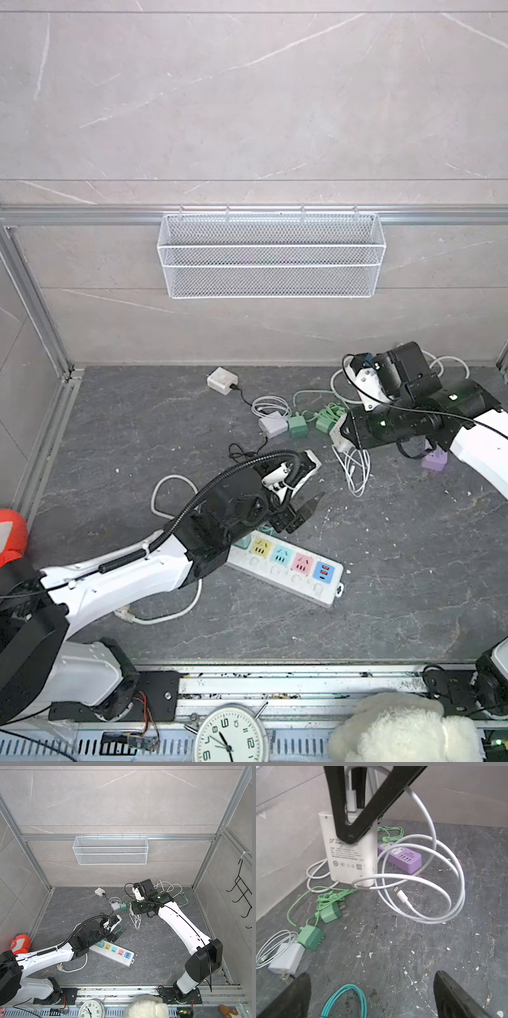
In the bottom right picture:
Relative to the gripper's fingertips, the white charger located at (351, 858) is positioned 2 cm to the left, 5 cm up and 7 cm forward.
